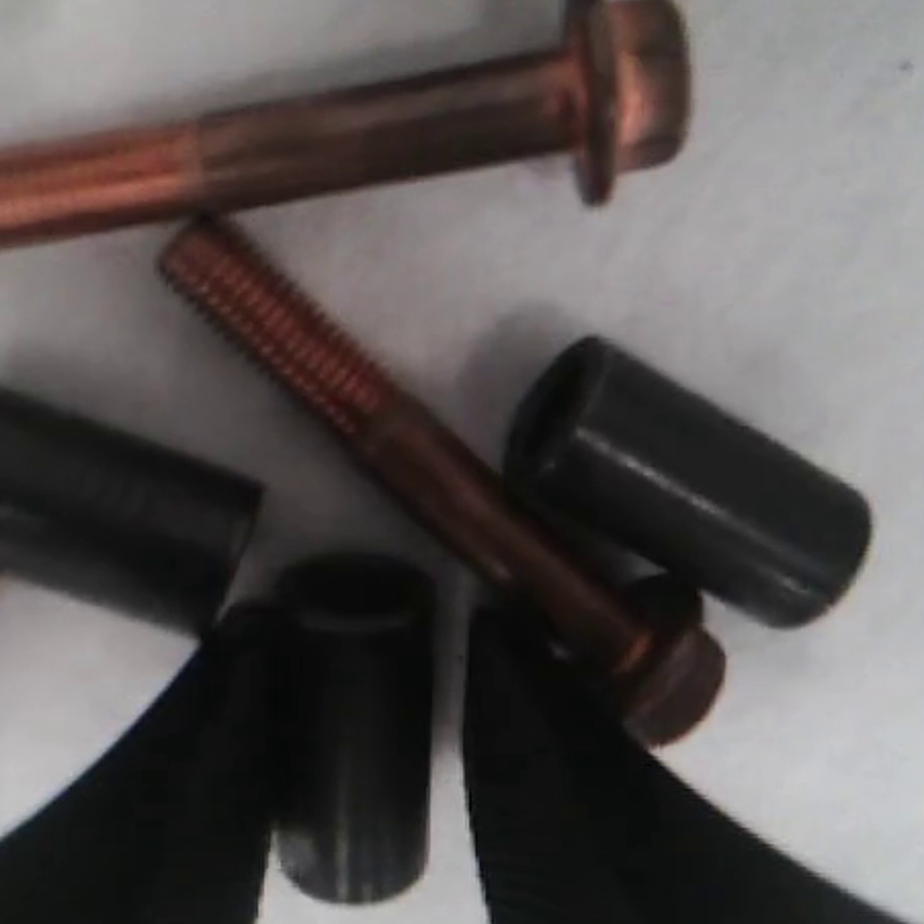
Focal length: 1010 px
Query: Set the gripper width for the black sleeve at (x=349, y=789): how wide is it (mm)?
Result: 15
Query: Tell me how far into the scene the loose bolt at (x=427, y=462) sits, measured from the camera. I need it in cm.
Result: 10
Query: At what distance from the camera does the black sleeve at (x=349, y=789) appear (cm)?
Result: 10
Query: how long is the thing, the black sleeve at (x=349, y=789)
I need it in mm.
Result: 36
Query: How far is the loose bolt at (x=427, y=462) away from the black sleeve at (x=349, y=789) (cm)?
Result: 3
